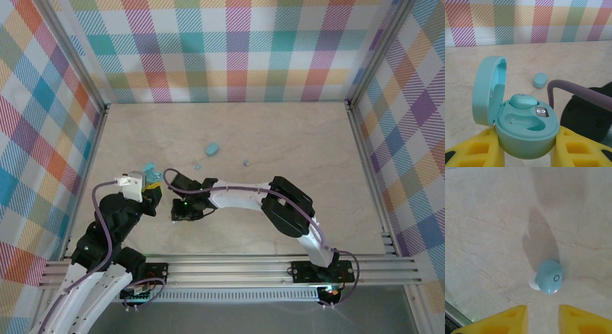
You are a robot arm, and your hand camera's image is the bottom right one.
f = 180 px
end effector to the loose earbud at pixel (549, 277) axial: 1.9 cm.
